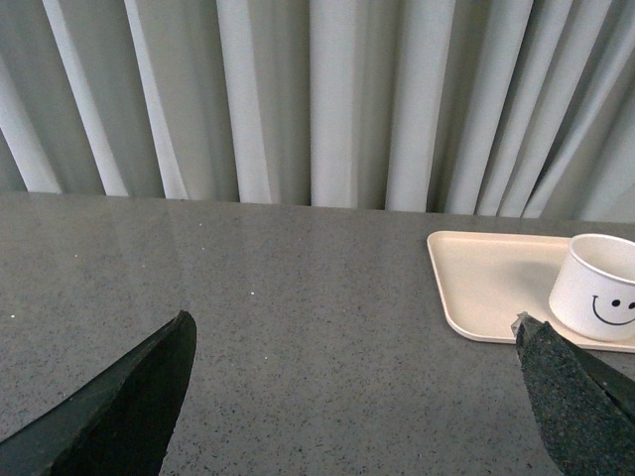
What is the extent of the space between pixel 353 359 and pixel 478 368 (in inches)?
4.90

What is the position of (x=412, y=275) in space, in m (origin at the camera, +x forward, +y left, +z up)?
(0.531, -0.128, -0.042)

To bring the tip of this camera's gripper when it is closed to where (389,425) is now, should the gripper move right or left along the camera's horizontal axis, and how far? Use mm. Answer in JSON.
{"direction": "right", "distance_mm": 53}

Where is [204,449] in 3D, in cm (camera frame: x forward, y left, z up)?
(31.5, 9.0, -16.5)

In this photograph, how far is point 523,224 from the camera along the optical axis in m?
0.662

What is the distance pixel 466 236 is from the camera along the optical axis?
0.611 metres

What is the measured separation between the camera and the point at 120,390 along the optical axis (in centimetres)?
7.0

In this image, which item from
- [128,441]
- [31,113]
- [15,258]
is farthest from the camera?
[31,113]

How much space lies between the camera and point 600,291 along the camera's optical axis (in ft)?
1.273

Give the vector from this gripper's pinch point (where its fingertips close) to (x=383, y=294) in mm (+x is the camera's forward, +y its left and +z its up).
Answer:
(394, -75, -41)

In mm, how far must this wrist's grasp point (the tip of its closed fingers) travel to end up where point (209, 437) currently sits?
279

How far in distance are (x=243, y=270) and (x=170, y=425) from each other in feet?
1.496

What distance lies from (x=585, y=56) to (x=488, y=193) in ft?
0.756

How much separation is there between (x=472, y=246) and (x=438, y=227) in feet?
0.244

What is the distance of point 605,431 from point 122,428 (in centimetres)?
8.7

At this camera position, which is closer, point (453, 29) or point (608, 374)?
point (608, 374)

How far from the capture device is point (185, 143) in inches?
25.74

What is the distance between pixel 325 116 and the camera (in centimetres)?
60.9

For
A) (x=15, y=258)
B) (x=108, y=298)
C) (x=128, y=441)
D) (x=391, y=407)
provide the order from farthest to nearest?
1. (x=15, y=258)
2. (x=108, y=298)
3. (x=391, y=407)
4. (x=128, y=441)

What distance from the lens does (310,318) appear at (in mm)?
453

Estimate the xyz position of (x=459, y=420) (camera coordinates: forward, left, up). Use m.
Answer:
(0.343, -0.125, -0.154)

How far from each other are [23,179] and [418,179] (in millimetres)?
729

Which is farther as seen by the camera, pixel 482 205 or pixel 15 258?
pixel 482 205

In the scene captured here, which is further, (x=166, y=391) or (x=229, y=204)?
(x=229, y=204)

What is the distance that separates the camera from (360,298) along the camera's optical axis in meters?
0.485

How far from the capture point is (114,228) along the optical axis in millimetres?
639

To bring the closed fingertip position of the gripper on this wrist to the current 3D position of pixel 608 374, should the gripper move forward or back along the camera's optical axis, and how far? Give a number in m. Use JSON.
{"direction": "back", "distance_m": 0.026}
